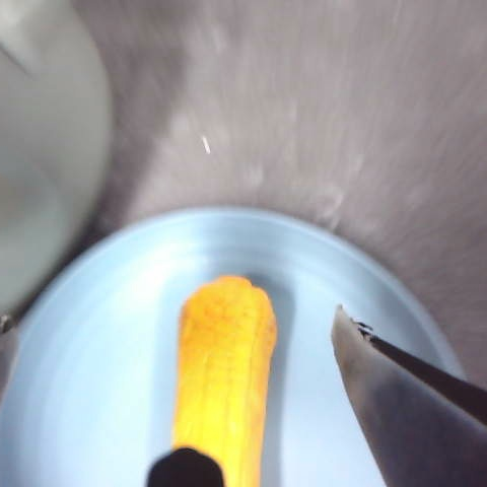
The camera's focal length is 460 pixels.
[request] The corn at <227, 327> sits on which side of the fingers, left or right? Tell me briefly.
[reply] Should be right.
[request] what's the in-plane offset to the plate at <85, 416> from the tool tip's line
(in cm) Roughly is fine. Answer in a sentence.
[reply] That's 4 cm to the left and 9 cm down.
[request] Would a 5.8 cm advance of the TCP along its approach vector fall short of the corn at <227, 327>?
[reply] No.
[request] How far away along the pointing direction is the plate at <85, 416> from the gripper fingertips (cm)? Roughly is fine. Tell me briefly.
[reply] Still 6 cm.
